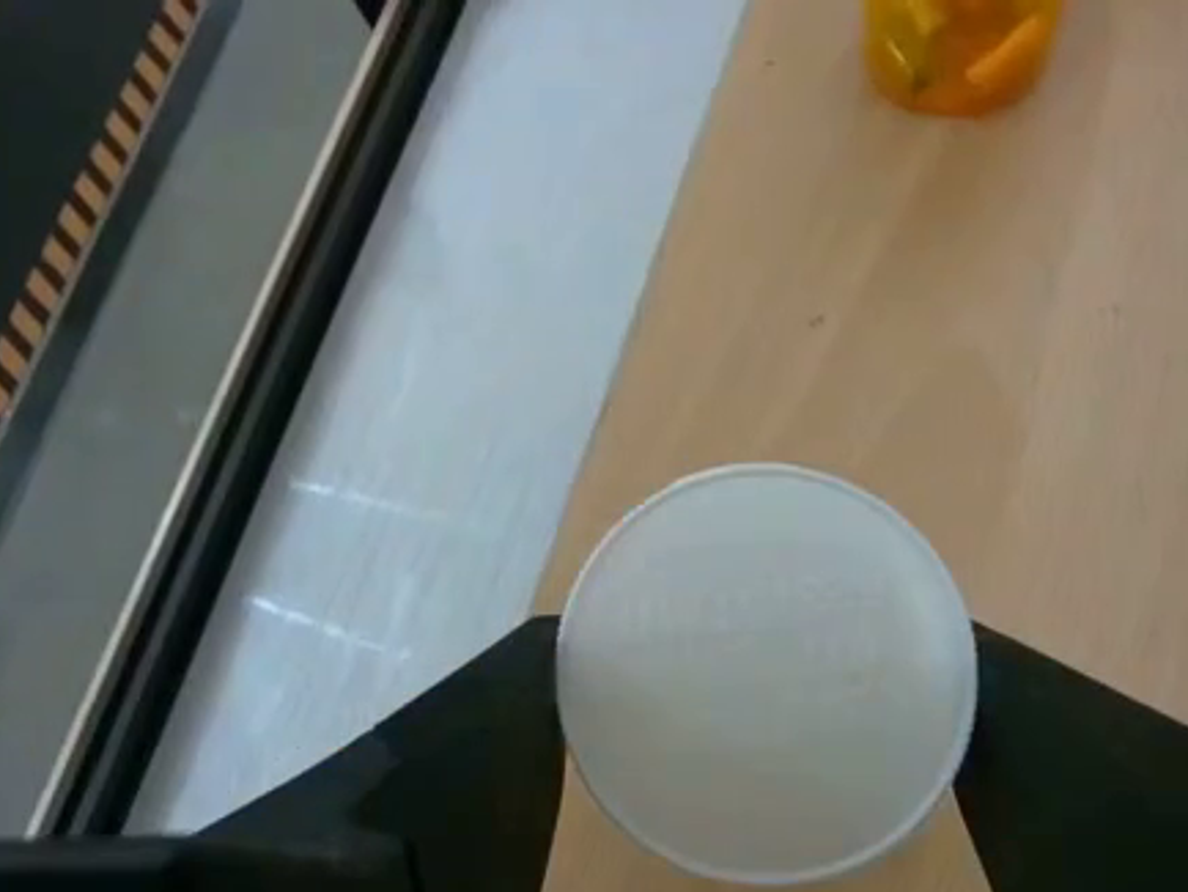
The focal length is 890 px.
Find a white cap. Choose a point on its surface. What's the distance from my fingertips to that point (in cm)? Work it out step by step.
Where the fingertips would meet: at (757, 657), depth: about 11.0 cm
White cap: at (766, 649), depth: about 9.3 cm
Ahead = object depth - fingertip depth = 9.3 - 11.0 = -1.7 cm
Right of the fingertips: about -0.1 cm
Down from the fingertips: about -0.4 cm
Straight-line distance = sqrt(ahead^2 + right^2 + down^2) = sqrt((-1.7)^2 + (-0.1)^2 + (-0.4)^2) = 1.7 cm
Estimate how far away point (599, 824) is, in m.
0.160
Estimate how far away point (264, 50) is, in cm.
154.8
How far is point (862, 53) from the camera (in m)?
0.185
